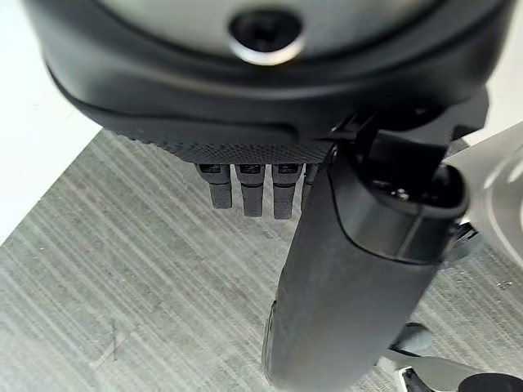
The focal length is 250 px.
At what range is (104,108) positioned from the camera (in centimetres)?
6.6

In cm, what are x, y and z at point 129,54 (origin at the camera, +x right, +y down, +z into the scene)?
(-3.1, -3.2, 5.3)

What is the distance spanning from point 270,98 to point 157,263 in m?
0.579

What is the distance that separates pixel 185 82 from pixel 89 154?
0.654 metres

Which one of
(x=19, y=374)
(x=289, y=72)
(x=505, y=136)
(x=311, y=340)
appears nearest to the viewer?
(x=289, y=72)

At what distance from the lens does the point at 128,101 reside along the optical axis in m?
0.063

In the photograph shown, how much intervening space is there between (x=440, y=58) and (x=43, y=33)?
8.1cm

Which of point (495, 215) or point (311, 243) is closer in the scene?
point (311, 243)

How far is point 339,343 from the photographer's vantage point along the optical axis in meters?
0.077

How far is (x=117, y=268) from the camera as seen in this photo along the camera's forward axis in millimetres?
554

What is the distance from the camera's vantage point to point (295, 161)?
0.088m

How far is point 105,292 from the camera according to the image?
55.2cm

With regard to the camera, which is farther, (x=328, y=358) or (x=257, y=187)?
(x=257, y=187)

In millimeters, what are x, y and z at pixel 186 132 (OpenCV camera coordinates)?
(-26, -22, 74)

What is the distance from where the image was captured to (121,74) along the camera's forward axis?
5.6 centimetres

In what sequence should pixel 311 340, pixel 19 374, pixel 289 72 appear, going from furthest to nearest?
pixel 19 374 > pixel 311 340 > pixel 289 72

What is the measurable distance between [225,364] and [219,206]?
51.2 centimetres

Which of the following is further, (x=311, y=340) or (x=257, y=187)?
(x=257, y=187)

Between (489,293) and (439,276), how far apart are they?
0.121m

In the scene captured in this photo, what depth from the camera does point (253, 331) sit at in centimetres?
54.6

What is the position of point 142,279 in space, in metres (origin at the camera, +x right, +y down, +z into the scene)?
(-0.292, 0.163, 0.552)

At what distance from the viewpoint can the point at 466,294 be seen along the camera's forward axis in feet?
1.891

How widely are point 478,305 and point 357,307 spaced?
710 mm
